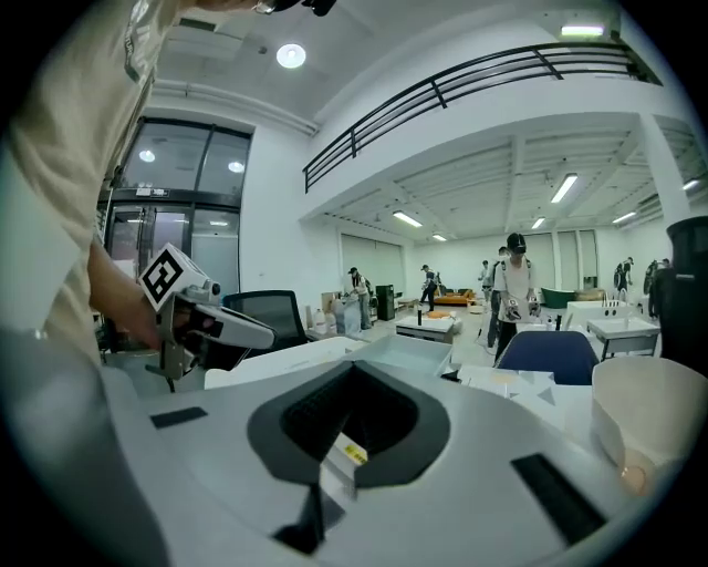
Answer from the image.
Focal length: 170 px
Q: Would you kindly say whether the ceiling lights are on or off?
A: They are on
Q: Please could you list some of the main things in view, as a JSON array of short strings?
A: ["people", "chairs", "tables", "black railing", "ceiling lights", "glass doors", "hand-held gripper with a black-and-white marker"]
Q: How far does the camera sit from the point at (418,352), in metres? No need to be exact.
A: The distance between the camera and the point at (418,352) comes out to 0.3 metres.
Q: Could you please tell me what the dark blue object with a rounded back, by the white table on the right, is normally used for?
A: Sitting on
